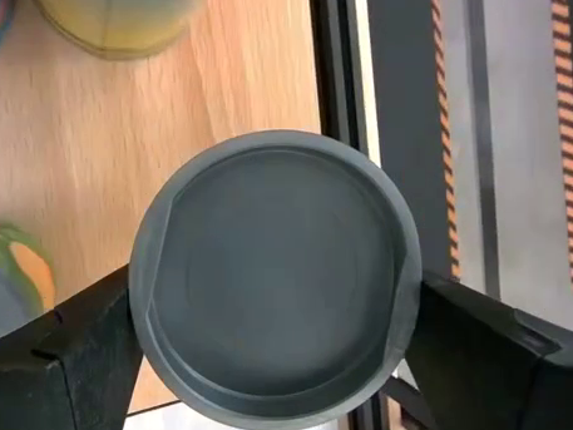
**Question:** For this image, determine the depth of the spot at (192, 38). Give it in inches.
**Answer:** Roughly 7.0 inches.

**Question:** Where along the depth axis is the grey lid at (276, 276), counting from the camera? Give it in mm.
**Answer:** Its depth is about 96 millimeters.

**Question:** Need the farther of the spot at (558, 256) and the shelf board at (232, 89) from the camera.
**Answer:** The spot at (558, 256) is further away.

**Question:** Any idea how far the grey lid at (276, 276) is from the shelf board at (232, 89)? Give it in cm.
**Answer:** That's roughly 12.0 centimeters.

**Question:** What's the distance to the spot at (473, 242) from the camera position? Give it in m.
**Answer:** 1.511 meters, roughly.

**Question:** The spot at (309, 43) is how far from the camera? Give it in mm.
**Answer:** I'd say 203 millimeters.

